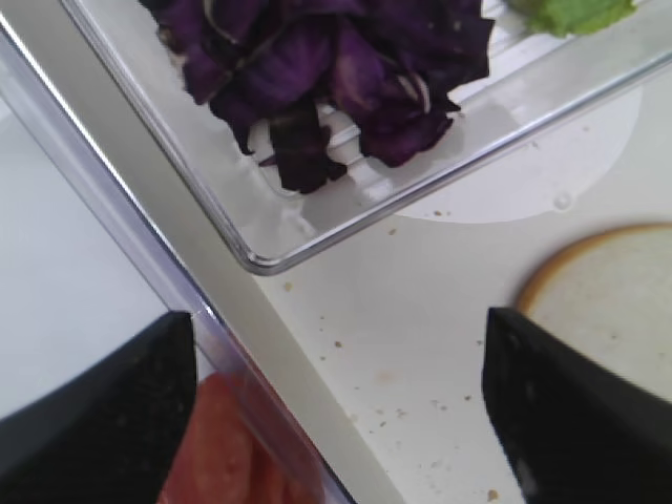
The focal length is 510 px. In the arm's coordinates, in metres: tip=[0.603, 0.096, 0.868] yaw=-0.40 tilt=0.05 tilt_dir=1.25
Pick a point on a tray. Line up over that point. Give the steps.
Tray: at (547, 78)
Where the gripper would land: (338, 238)
Error right in the picture ≈ 0.069 m
Error up in the picture ≈ 0.057 m
Picture right, in the arm's axes = (cos(yaw), sin(yaw)) = (cos(-0.40), sin(-0.40)) = (0.921, -0.389)
Picture up, in the arm's axes = (-sin(yaw), cos(yaw)) = (0.389, 0.921)
Move = error right · picture right + error up · picture up = 0.069 · (0.921, -0.389) + 0.057 · (0.389, 0.921) = (0.086, 0.026) m
Target = tip + move = (0.603, 0.096) + (0.086, 0.026) = (0.689, 0.122) m
Distance to move = √(0.086² + 0.026²) = 0.090 m
Already lined up (within 0.02 m)? 0.090 ≥ 0.02, so no
